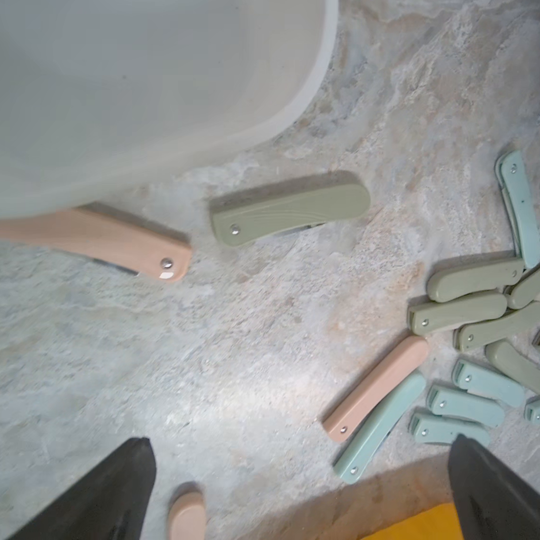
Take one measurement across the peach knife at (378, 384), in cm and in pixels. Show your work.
True size ≈ 9.5 cm
Opposite edges: (329, 437), (423, 337)
Apparent size = sqrt((423 - 329)^2 + (437 - 337)^2) = 137 px
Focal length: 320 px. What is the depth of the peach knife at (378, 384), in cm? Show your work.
Distance = focal length * true size / apparent size = 320 * 9.5 / 137 = 22.2 cm
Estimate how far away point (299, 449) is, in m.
0.23
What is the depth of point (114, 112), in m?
0.15
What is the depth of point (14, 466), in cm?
16.1
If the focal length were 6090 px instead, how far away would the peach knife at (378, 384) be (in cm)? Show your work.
Distance = focal length * true size / apparent size = 6090 * 9.5 / 137 = 422.3 cm
